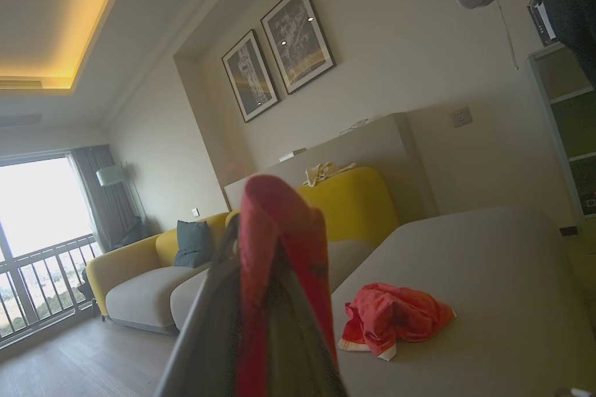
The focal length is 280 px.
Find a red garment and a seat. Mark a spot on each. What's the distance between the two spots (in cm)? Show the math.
Red garment: at (388, 320), depth ≈ 51.0 cm
Seat: at (468, 259), depth ≈ 70.9 cm
Difference in the image plane ≈ 30.8 cm
Depth difference = 70.9 − 51.0 = 19.9 cm
Distance = √(difference in the image plane² + depth difference²) = √(30.8² + 19.9²) = 36.7 cm
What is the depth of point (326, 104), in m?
1.854
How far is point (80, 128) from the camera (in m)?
3.292
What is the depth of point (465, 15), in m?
1.302
